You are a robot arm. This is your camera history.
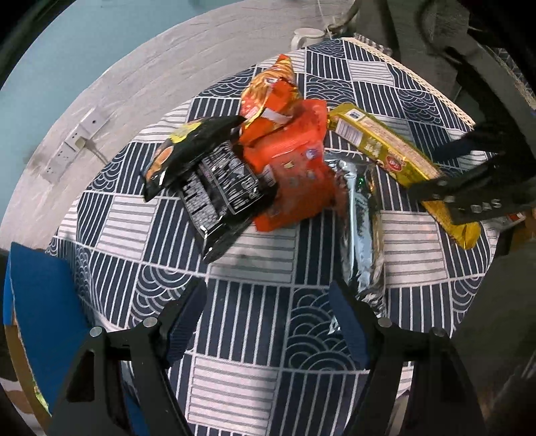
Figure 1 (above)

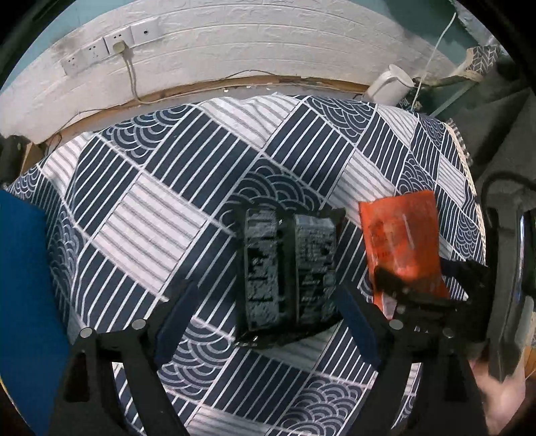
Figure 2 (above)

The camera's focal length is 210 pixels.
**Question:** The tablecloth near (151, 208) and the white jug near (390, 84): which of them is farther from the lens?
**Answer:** The white jug

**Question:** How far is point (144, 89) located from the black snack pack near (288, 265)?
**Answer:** Roughly 76.6 cm

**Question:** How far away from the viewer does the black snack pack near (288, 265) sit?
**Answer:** Roughly 14.0 cm

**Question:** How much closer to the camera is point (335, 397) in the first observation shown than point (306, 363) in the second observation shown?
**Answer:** 3.8 cm

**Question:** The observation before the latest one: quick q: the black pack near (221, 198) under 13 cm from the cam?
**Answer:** No

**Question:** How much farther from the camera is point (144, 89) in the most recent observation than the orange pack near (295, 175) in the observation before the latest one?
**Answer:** 33.5 cm

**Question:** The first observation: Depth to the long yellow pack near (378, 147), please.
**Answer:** Roughly 17.7 cm

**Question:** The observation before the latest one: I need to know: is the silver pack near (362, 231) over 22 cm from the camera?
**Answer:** No

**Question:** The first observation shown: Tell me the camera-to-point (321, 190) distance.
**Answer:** Roughly 16.7 cm

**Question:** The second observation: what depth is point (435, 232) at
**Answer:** Roughly 17.0 cm

